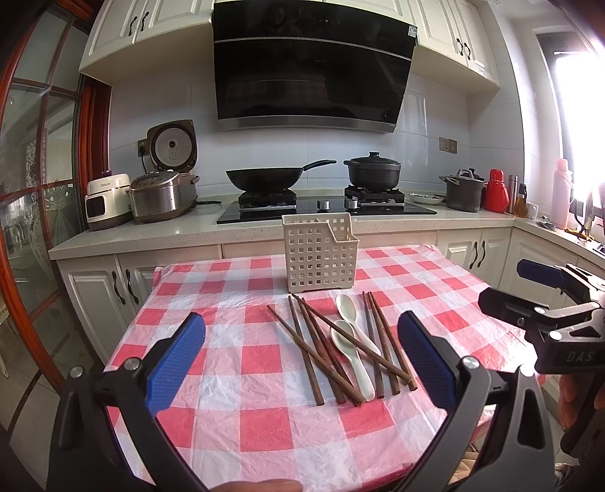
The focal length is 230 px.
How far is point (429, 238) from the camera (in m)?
0.75
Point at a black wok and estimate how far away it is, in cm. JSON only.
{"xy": [265, 180], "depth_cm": 79.2}
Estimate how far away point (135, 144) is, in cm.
95.3
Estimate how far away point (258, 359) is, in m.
0.30
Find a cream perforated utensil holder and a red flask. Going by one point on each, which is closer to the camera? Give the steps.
Cream perforated utensil holder: pixel (320, 257), depth ≈ 45.6 cm
Red flask: pixel (496, 191), depth ≈ 89.0 cm
Comparison: 45.6 < 89.0
Answer: cream perforated utensil holder
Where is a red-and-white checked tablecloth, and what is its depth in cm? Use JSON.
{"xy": [265, 424], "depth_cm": 20.3}
